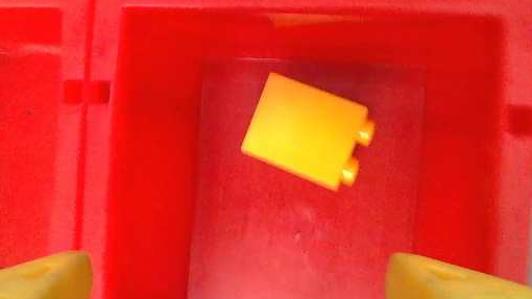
Sliding the red tray at (242, 266) over to the orange lego at (305, 130) would move it in the image in this vertical direction: up.
The gripper backs away from the orange lego at (305, 130) by moving to the left.
